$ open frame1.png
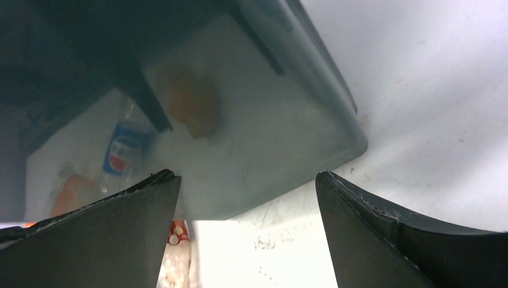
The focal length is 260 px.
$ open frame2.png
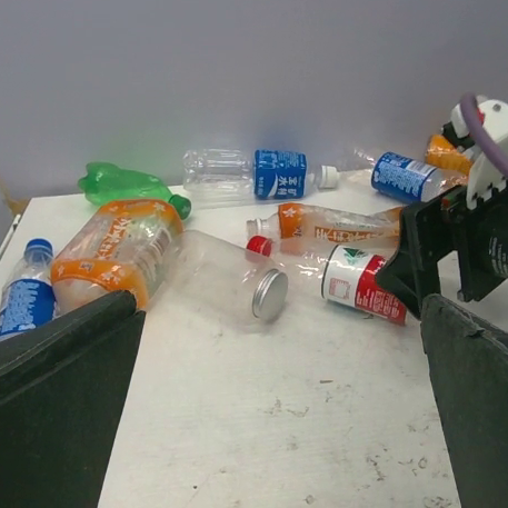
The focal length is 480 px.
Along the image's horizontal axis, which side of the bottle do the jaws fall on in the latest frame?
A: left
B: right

B: right

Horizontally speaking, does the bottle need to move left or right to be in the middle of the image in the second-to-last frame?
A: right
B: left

A: right

